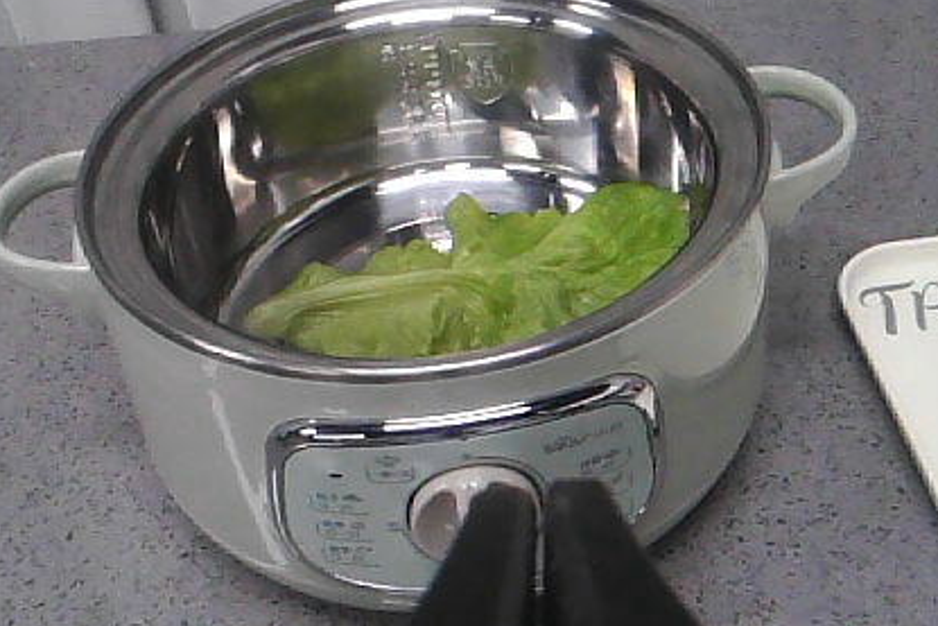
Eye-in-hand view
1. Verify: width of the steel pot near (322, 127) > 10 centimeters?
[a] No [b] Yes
b
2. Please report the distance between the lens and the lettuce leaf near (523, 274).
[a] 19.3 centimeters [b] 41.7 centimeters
b
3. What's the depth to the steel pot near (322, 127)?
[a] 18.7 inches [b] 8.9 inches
a
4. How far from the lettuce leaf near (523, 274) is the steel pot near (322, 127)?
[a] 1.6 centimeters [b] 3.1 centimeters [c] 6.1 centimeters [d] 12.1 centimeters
d
